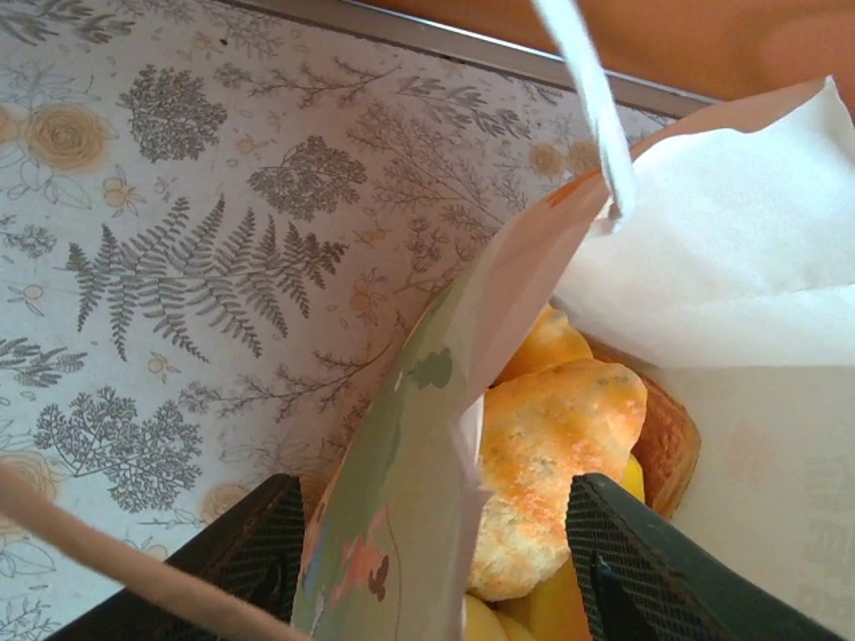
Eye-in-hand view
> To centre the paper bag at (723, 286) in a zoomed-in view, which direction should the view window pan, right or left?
Right.
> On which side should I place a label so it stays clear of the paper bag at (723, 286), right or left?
Left.
